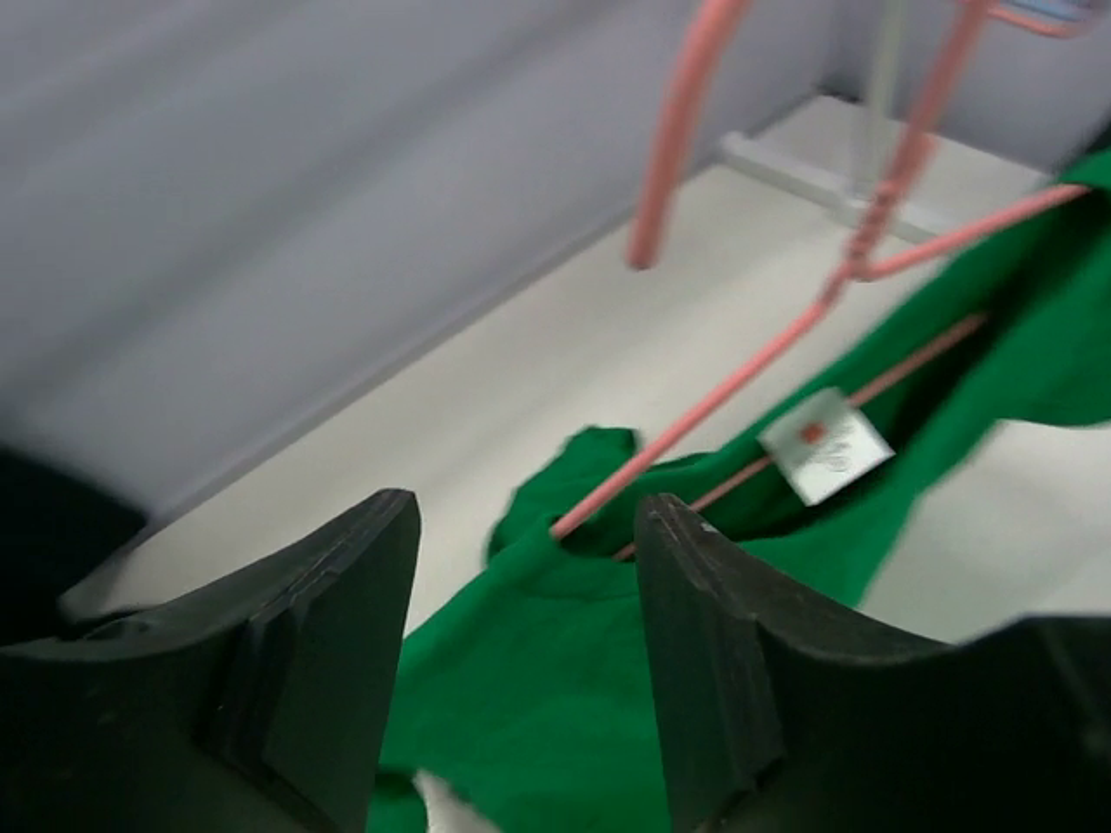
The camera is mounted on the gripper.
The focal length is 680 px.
The depth of the white label at pixel (823, 443) is 23.1cm.
The white label at pixel (823, 443) measures 3.2cm across.
